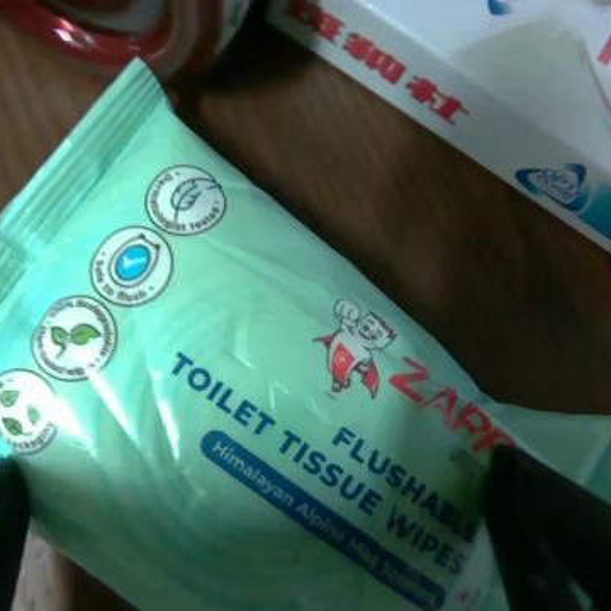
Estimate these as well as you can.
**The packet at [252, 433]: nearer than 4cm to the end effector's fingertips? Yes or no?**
Yes

